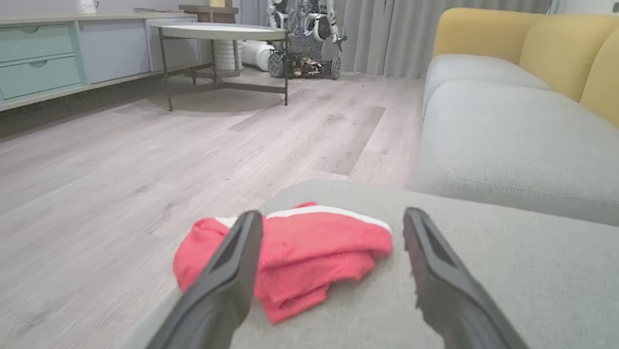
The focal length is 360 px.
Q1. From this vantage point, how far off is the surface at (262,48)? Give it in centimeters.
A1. ~357 cm

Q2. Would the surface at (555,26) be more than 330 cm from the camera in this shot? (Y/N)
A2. N

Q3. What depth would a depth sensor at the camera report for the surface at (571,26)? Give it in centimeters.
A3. ~172 cm

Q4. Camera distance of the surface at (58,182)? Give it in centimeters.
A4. ~132 cm

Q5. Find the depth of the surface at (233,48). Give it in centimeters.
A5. ~325 cm

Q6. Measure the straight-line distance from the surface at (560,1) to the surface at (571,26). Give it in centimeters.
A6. ~149 cm

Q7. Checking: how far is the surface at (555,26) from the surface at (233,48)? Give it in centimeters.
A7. ~246 cm

